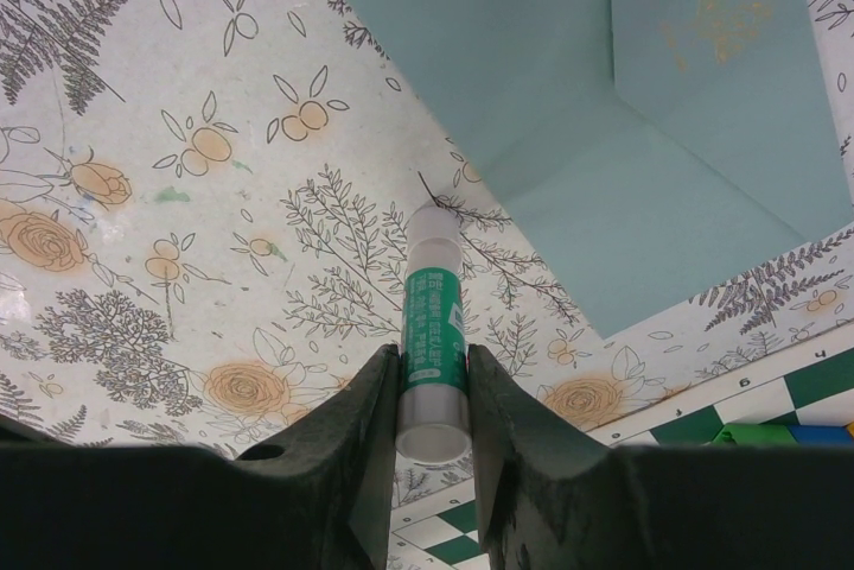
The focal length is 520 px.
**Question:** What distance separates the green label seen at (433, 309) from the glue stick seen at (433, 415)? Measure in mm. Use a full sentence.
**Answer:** The distance separating the green label seen at (433, 309) and the glue stick seen at (433, 415) is roughly 38 mm.

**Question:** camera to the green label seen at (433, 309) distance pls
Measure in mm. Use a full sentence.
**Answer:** Relative to the camera, the green label seen at (433, 309) sits at a depth of 153 mm.

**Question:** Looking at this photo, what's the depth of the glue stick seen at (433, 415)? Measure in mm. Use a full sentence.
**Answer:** The glue stick seen at (433, 415) is at a depth of 124 mm.

